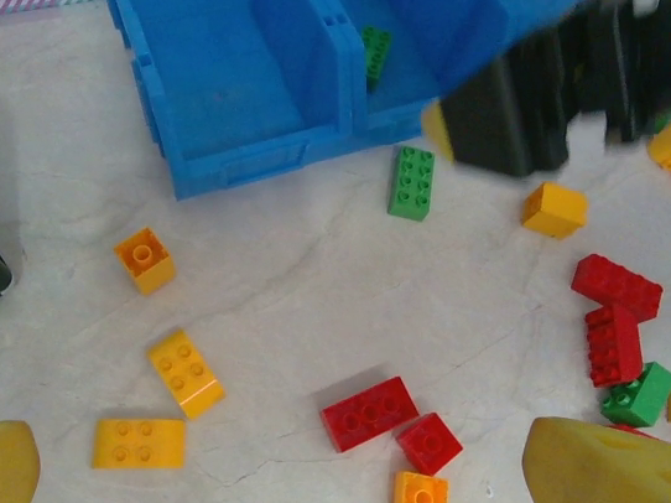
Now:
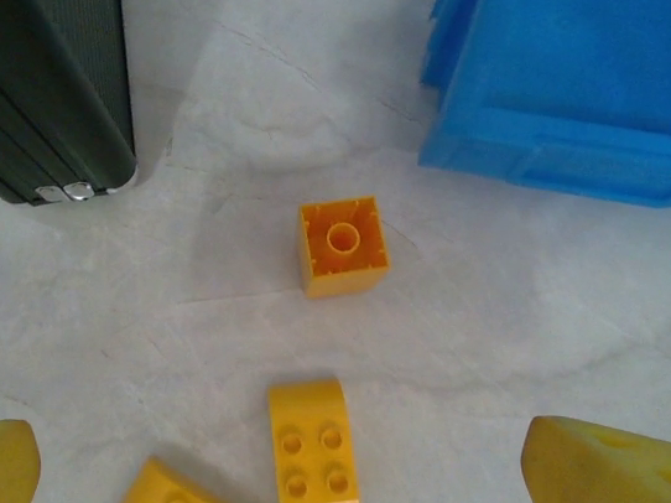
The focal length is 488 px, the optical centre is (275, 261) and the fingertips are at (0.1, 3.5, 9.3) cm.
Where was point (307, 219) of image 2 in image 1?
[119, 253]
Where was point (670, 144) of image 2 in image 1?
[282, 139]
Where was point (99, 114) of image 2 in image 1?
out of view
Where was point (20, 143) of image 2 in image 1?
out of view
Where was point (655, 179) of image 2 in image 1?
[288, 156]
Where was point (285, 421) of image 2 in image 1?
[159, 358]
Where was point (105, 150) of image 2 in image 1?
out of view
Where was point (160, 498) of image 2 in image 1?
[111, 430]
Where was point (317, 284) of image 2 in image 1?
[140, 282]
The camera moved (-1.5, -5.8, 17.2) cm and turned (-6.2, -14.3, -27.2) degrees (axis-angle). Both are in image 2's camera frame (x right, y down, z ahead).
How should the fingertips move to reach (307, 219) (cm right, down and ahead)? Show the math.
In image 1: (119, 253)
Lens distortion: small
With the camera's turn undone = (119, 253) rotated by (6.2, 14.3, 27.2) degrees = (272, 162)
Parallax in y = 162 - 219 = -57 px
Pixels from centre = 162 - 261 = -99 px
Depth = (focal length * move down - pixels from centre * move ahead) / parallax = (488 * (-5.8) - (-99) * 17.2) / (-57) = (-2830.4 - (-1702.8)) / (-57) = -1127.6 / (-57) = 19.8 cm
Right of the camera = (x - centre x) * depth / focal length = (307 - 275) * 19.8 / 488 = 1.3 cm
Down from the camera = (y - centre y) * depth / focal length = (219 - 261) * 19.8 / 488 = -1.7 cm
Offset = (right, down, depth) - fingertips = (1.3, -1.7, 19.8) - (0.1, 3.5, 9.3) = (1.2, -5.2, 10.5) cm
Between the fingers? no
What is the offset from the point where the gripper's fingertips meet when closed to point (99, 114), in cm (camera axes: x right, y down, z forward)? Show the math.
In image 1: out of view, so can't triangulate
Depth: about 18.0 cm
Right of the camera = (x - centre x) * depth / focal length = (99 - 275) * 18.0 / 488 = -6.5 cm
Down from the camera = (y - centre y) * depth / focal length = (114 - 261) * 18.0 / 488 = -5.4 cm
Offset = (right, down, depth) - fingertips = (-6.5, -5.4, 18.0) - (0.1, 3.5, 9.3) = (-6.6, -8.9, 8.7) cm
Between the fingers? no
